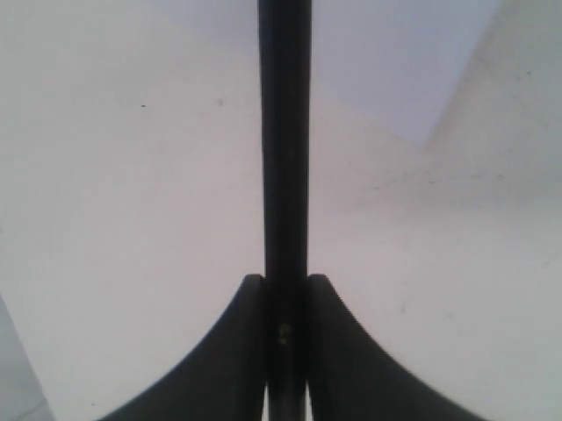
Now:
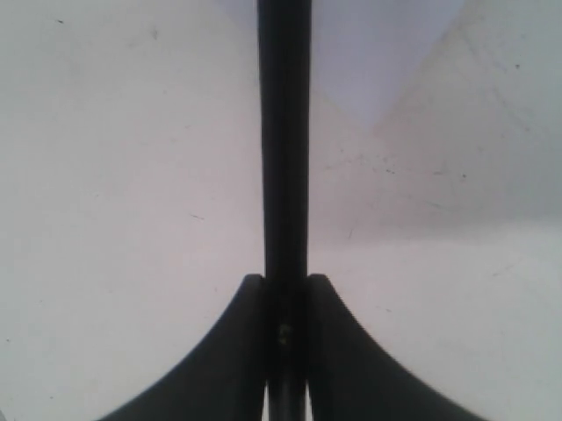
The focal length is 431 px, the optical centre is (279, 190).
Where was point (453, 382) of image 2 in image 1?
[530, 379]
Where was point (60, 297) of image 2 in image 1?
[146, 350]
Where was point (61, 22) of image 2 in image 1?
[142, 104]
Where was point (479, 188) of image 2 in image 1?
[516, 182]
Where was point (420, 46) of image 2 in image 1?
[440, 71]
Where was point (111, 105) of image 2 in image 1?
[186, 164]
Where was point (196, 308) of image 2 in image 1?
hidden
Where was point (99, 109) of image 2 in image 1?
[176, 169]
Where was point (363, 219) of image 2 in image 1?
[415, 228]
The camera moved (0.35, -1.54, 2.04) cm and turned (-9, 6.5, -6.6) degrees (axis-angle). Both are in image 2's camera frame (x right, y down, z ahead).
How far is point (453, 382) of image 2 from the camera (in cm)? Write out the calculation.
Match in image 1: (530, 379)
Lens distortion: small
Without the rotation = (530, 379) rotated by (9, -6.5, 6.6) degrees = (440, 317)
Disparity in y = 317 - 382 = -65 px
Pixels from centre = 317 - 190 = 127 px
Depth = (focal length × move down - pixels from centre × move ahead) / disparity = (431 × (-1.54) - 127 × 2.04) / (-65) = (-663.74 - 259.08) / (-65) = -922.82 / (-65) = 14.2 cm
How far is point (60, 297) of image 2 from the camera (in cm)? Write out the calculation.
Match in image 1: (146, 350)
Lens distortion: small
Without the rotation = (146, 350) rotated by (9, -6.5, 6.6) degrees = (83, 263)
Disparity in y = 263 - 297 = -34 px
Pixels from centre = 263 - 190 = 73 px
Depth = (focal length × move down - pixels from centre × move ahead) / disparity = (431 × (-1.54) - 73 × 2.04) / (-34) = (-663.74 - 148.92) / (-34) = -812.66 / (-34) = 23.9 cm
